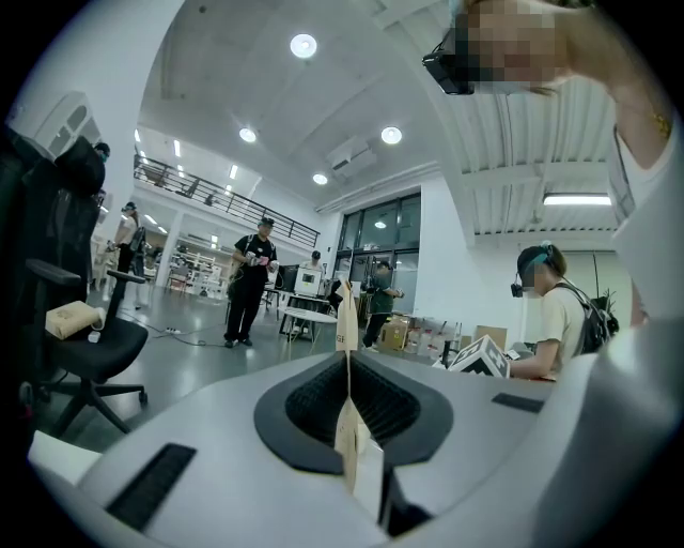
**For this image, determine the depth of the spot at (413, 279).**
I'd estimate 418.5 cm.

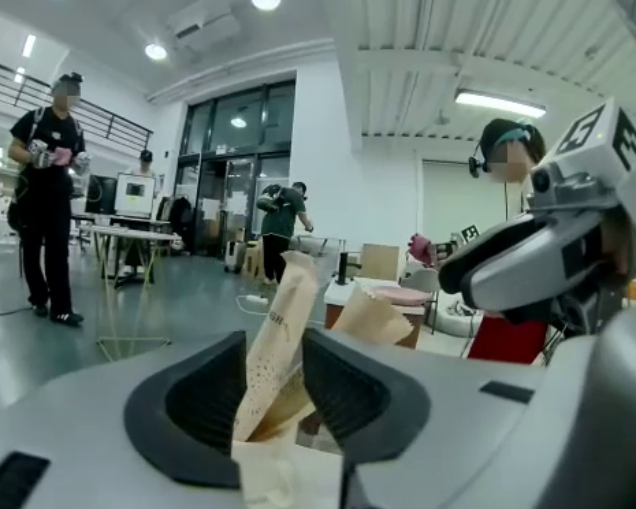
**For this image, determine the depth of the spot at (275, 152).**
I'd estimate 405.6 cm.

